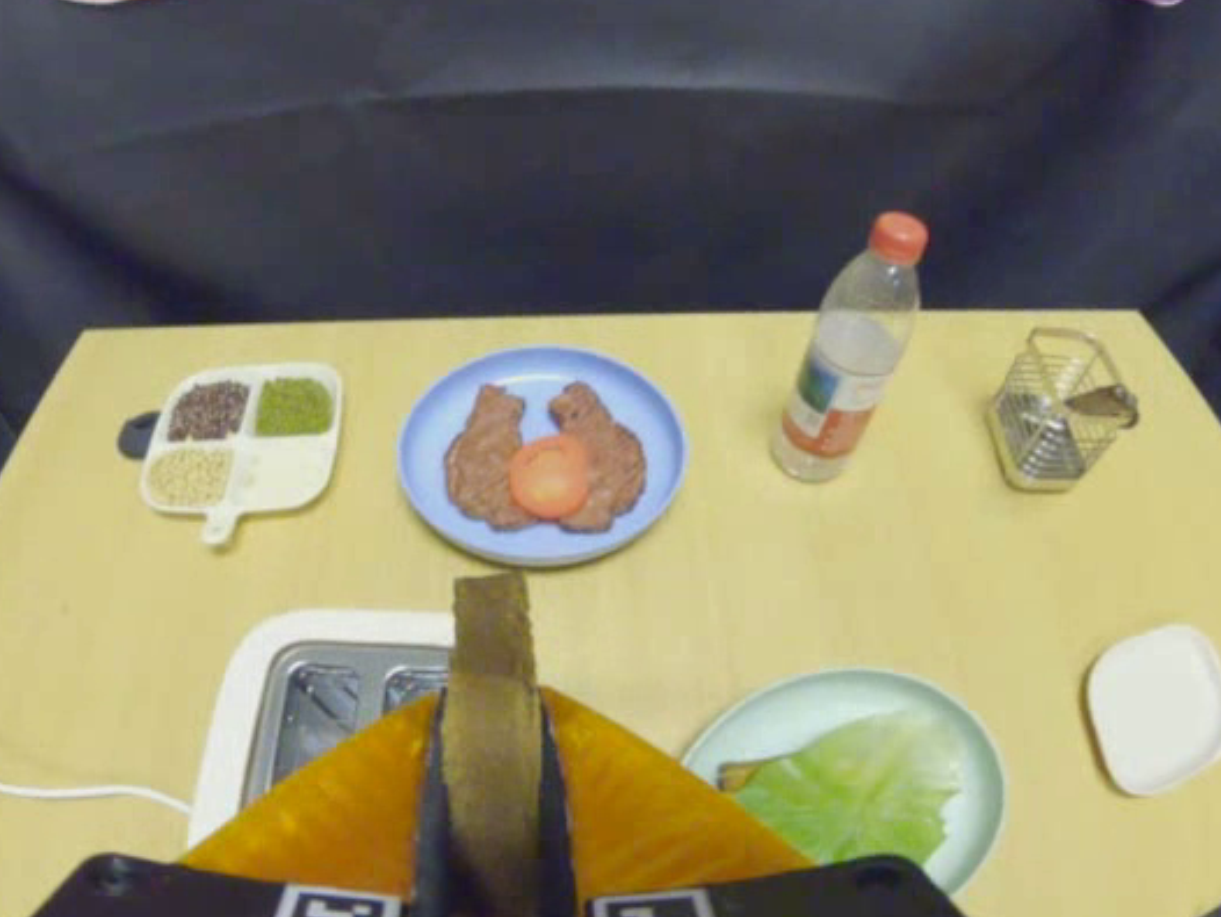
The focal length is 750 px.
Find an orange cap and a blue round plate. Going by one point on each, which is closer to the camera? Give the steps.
Orange cap: pixel (904, 237), depth ≈ 36.4 cm
Blue round plate: pixel (532, 372), depth ≈ 58.0 cm
Compare the depths: 36.4 < 58.0
Closer: orange cap
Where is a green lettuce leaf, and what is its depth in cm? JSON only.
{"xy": [850, 795], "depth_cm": 30.7}
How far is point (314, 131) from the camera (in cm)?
63.3
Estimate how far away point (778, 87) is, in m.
0.613
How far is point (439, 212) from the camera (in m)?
0.704
